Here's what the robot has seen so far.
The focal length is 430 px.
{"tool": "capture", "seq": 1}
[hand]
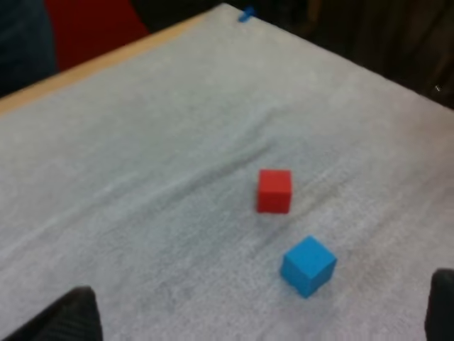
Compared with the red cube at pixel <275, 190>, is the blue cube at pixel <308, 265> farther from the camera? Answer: No
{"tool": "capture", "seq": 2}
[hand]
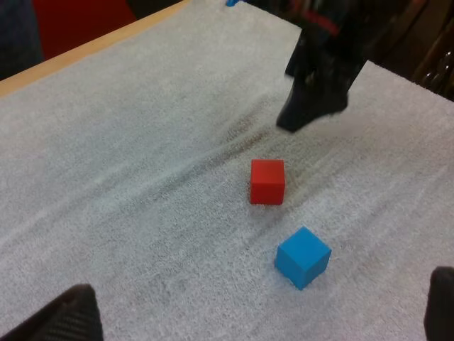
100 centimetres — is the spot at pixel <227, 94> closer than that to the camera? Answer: Yes
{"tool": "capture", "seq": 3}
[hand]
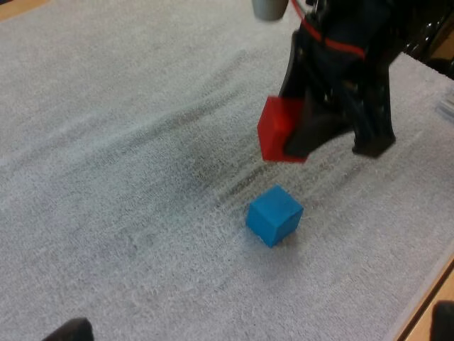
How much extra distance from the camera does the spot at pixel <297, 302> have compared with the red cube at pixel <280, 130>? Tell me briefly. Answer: Around 8.0 centimetres deeper.
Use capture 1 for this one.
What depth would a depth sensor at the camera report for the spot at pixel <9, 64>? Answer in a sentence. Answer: The spot at pixel <9, 64> sits about 75.1 centimetres away.
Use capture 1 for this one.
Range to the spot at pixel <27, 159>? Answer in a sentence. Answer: I'd say 64.7 centimetres.
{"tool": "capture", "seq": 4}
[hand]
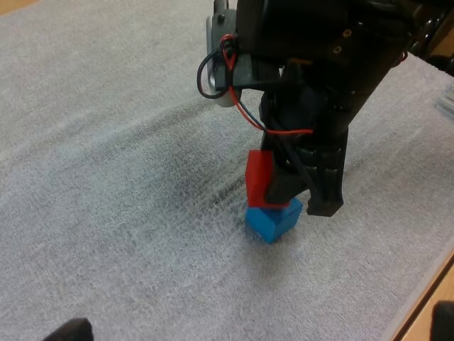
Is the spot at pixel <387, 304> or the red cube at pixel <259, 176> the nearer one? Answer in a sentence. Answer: The red cube at pixel <259, 176> is in front.
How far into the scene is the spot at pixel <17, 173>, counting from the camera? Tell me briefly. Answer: About 49.4 centimetres.
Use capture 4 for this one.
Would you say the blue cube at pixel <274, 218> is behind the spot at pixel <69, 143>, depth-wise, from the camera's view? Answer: No
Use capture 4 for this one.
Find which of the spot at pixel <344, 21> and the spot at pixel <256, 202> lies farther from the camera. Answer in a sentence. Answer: That would be the spot at pixel <256, 202>.
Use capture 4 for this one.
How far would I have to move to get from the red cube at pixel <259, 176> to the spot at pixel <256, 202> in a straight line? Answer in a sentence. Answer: The distance is about 2.8 centimetres.
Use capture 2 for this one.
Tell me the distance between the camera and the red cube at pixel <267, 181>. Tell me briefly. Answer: Depth: 52.1 centimetres.
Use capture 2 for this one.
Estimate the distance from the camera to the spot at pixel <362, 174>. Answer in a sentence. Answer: It's roughly 60.2 centimetres from the lens.
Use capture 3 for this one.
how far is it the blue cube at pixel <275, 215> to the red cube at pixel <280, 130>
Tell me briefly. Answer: About 11.8 centimetres apart.
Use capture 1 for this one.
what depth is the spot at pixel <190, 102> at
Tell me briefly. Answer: About 76.0 centimetres.
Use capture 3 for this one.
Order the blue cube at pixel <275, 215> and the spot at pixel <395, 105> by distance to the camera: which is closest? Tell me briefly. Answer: the blue cube at pixel <275, 215>
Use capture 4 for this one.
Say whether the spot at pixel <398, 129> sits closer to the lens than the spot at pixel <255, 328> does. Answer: No
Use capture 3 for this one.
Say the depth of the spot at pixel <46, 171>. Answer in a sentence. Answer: The depth is 50.5 centimetres.
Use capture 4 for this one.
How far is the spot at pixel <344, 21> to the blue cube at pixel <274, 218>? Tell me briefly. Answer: 23.2 centimetres or so.
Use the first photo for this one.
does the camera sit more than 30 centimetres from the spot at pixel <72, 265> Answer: Yes
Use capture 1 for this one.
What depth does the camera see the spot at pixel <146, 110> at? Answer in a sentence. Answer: I'd estimate 73.8 centimetres.
